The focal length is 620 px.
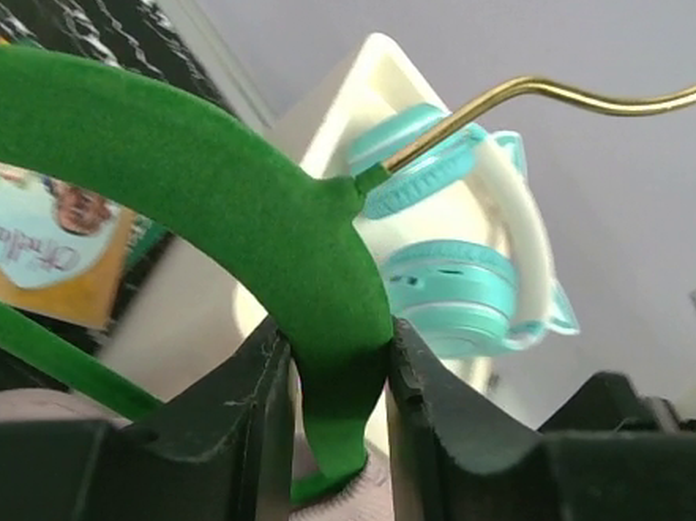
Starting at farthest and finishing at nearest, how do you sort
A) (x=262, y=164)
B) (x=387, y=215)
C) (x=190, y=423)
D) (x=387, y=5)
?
(x=387, y=5) > (x=387, y=215) > (x=262, y=164) > (x=190, y=423)

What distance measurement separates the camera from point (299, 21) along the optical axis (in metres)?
0.72

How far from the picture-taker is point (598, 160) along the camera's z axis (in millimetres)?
624

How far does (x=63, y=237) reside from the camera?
475mm

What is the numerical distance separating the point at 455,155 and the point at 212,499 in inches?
13.53

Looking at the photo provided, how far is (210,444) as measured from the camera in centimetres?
7.0

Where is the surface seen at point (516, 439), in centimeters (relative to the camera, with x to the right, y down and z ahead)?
(2.1, 2.2, 7.6)

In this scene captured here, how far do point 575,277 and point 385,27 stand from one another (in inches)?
14.02

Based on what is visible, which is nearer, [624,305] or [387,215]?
[387,215]

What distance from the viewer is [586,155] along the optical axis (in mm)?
628

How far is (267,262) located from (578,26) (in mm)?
555

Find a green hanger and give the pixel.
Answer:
(163,157)

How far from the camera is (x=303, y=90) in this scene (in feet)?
2.54

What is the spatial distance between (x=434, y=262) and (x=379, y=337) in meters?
0.23

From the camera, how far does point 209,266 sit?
14.71 inches

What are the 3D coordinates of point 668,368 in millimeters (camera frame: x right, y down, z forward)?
(372, 125, 707)

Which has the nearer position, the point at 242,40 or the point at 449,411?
the point at 449,411

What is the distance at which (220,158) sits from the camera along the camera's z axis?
10.0 cm
